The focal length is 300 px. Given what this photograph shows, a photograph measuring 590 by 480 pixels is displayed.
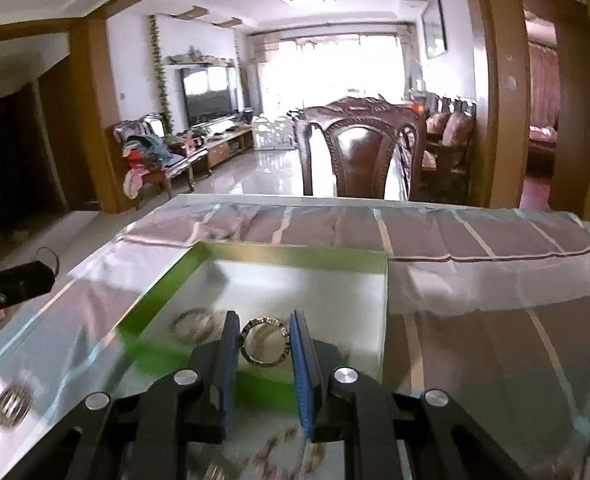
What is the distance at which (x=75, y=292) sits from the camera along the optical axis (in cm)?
44.7

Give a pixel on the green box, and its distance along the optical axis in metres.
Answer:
[154, 322], 0.339 metres

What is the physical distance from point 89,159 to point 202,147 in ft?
4.835

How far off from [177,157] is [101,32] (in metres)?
1.781

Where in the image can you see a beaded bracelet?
(290,455)

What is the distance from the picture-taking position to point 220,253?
0.441m

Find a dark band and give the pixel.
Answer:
(264, 341)

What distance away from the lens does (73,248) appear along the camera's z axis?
7.595ft

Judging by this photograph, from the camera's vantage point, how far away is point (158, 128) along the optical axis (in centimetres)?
337.3

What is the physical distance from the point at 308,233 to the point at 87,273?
0.460 meters

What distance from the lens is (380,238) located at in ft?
1.790

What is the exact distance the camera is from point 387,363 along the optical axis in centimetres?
30.4

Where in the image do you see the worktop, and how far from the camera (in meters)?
(514,341), 0.293 meters

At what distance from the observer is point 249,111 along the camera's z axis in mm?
5350

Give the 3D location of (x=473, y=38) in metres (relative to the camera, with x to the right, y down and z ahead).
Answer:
(1.393, -1.497, 1.577)

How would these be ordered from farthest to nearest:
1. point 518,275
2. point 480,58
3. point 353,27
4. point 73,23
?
point 353,27, point 73,23, point 480,58, point 518,275

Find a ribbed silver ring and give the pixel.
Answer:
(12, 406)

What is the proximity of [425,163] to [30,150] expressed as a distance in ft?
16.112

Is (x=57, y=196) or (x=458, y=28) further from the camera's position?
(x=57, y=196)

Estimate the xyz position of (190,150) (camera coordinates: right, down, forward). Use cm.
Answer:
(-124.8, -109.4, 335.7)

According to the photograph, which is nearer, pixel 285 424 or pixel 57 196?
pixel 285 424

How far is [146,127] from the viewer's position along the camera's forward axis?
3.146 m
